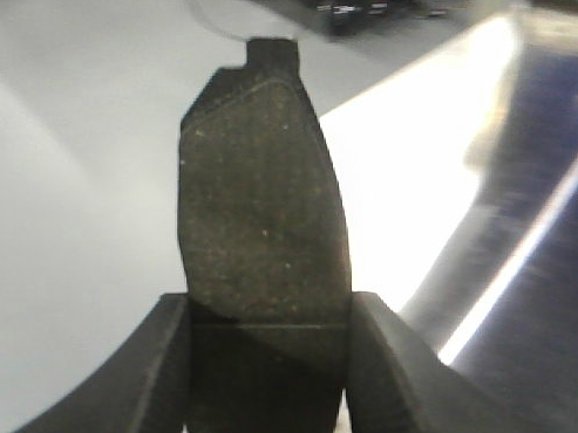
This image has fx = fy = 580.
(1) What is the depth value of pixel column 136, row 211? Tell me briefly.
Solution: About 1.61 meters from the camera.
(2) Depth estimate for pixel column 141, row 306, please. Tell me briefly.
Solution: Roughly 1.38 meters from the viewpoint.
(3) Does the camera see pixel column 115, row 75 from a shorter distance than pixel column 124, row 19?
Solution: yes
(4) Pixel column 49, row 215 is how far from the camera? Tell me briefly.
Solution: It's about 1.62 meters away.
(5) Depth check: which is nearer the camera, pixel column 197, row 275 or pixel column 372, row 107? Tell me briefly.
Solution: Pixel column 197, row 275, it seems.
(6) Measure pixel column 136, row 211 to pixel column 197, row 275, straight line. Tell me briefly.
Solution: About 1.55 meters.
